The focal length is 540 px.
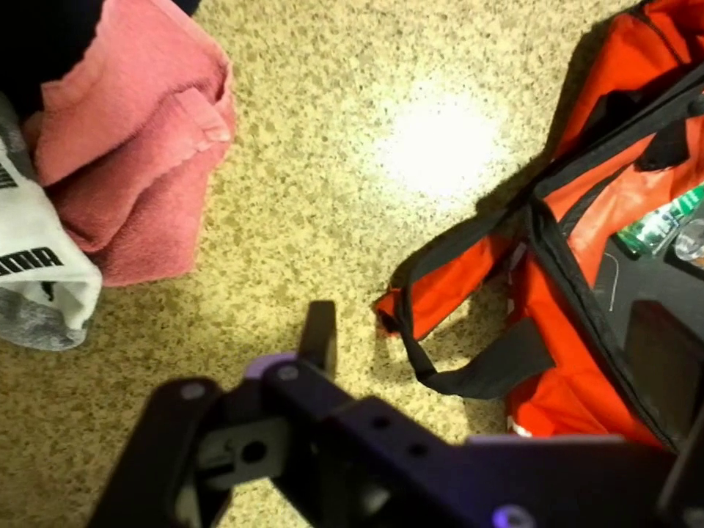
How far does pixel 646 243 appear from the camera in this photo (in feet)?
1.30

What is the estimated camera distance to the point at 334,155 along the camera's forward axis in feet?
1.27

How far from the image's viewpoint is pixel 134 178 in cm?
32.7

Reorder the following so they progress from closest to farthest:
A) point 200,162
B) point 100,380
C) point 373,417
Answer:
point 373,417 → point 200,162 → point 100,380

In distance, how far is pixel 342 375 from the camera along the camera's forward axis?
1.328ft

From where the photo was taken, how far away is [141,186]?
13.14 inches

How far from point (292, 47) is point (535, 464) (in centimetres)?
35.1

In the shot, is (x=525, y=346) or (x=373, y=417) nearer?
(x=373, y=417)

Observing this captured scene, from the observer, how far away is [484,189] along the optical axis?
40.3 centimetres

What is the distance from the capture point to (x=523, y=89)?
15.72 inches

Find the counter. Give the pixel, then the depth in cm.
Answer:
(322,110), 38.5 cm

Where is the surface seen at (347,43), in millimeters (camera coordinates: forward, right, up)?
(382, -3, 156)

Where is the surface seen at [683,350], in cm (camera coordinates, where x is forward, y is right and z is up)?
(12.7, 8.1, -2.1)

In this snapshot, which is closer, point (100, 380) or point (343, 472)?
point (343, 472)

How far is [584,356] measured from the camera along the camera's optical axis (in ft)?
1.06

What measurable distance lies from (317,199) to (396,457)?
1.046 feet

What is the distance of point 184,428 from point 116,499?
0.055 feet

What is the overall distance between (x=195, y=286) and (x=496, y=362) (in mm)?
213
